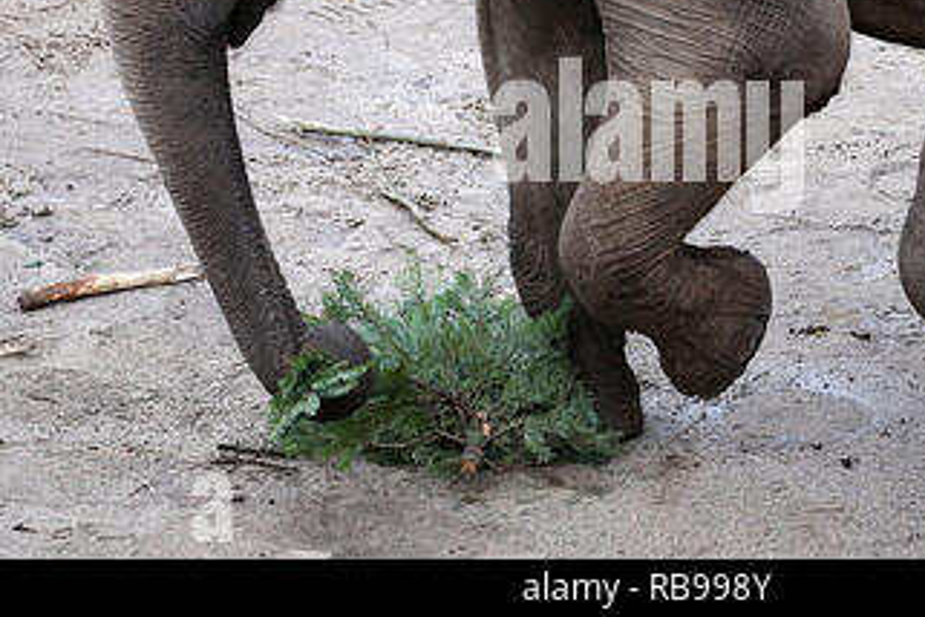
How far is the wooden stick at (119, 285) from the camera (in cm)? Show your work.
Edges: (17, 301), (195, 268)
Physical size ≈ 33.5 cm
Size in pixels = √((195 - 17)² + (301 - 268)²) = 181 px
Focal length ≈ 5310 px
Depth = focal length · physical size / size in pixels = 5310 · 33.5 / 181 = 982.8 cm
